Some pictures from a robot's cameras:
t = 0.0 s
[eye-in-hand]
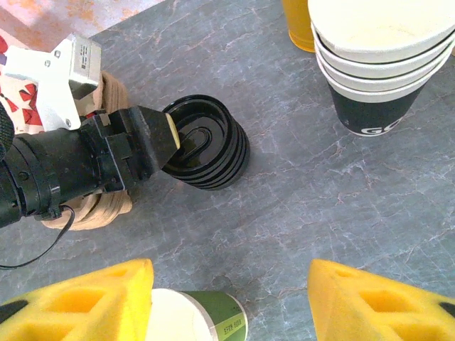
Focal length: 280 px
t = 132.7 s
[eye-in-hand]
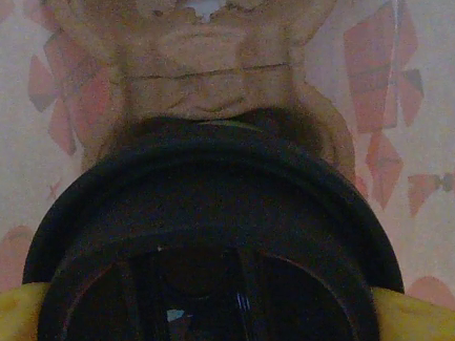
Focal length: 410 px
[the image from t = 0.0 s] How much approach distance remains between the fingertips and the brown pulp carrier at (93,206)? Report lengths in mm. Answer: 192 millimeters
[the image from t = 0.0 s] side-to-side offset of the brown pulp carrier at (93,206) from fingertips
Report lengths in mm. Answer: Left by 154 millimeters
